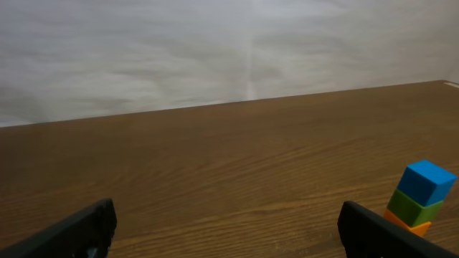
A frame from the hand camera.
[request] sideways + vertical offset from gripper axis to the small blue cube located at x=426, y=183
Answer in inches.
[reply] The gripper should go 7.6 in right and 3.0 in down.
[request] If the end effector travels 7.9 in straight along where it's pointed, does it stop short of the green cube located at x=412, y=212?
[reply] No
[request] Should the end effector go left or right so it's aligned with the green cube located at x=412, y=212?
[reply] The green cube located at x=412, y=212? right.
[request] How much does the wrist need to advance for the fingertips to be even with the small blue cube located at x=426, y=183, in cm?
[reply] I'd say 12.4 cm.
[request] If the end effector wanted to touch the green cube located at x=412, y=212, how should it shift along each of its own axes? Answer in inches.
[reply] The TCP reaches the green cube located at x=412, y=212 after a tool-frame translation of 7.5 in right, 4.4 in down and 4.7 in forward.
